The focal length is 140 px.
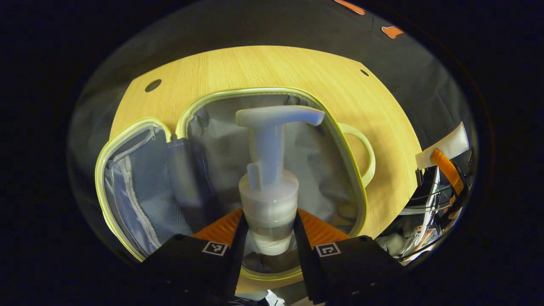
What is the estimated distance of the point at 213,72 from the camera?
0.28 metres

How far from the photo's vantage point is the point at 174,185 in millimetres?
144

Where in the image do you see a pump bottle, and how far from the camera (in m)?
(267,187), 0.094 m

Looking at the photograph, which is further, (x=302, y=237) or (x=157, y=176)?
(x=157, y=176)

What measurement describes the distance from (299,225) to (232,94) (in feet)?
0.71

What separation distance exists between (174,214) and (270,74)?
40.4cm

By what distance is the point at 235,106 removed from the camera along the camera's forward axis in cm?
20.3

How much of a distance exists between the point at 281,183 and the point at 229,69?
36.7 centimetres

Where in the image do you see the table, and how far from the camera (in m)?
(263, 68), 0.307 m

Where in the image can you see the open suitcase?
(355, 178)

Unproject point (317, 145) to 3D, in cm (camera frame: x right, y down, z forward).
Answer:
(7.8, -2.0, 22.1)

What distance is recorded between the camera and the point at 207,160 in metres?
0.20

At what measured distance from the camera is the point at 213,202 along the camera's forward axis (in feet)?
0.55

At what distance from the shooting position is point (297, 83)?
31.0 cm

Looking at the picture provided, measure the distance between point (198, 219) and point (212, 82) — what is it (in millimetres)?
330

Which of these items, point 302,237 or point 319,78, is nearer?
point 302,237

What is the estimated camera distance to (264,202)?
8.8cm

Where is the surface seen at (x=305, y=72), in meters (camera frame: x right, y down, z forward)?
(0.105, -0.287, 0.332)

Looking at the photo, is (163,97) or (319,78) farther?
(319,78)

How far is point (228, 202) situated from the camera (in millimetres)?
179
